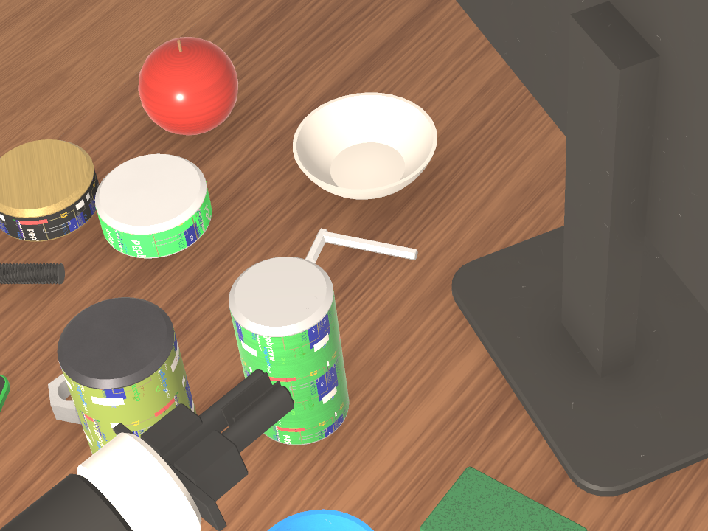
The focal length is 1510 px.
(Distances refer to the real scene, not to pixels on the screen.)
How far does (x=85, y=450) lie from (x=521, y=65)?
1.292 feet

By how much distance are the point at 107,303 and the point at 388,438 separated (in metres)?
0.21

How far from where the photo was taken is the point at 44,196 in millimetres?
1144

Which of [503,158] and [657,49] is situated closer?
[657,49]

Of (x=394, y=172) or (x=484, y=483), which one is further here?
(x=394, y=172)

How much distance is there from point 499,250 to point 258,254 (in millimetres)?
180

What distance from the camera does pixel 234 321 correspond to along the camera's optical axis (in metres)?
0.94

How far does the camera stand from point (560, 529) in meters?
0.92

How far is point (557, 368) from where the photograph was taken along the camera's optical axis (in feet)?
3.36

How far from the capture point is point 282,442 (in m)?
1.01

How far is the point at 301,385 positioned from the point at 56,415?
19.0 centimetres

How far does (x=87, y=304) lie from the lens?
3.653 ft

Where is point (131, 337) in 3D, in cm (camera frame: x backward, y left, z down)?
(-94.3, 13.9, 4.5)

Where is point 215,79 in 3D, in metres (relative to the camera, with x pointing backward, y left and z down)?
(-1.183, 0.108, -0.146)

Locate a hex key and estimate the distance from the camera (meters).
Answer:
(358, 245), 1.123 meters

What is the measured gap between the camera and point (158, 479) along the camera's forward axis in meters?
0.82

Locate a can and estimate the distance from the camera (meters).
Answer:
(153,206), 1.127 meters

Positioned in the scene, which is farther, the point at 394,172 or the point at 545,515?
the point at 394,172

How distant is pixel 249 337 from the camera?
3.065 feet
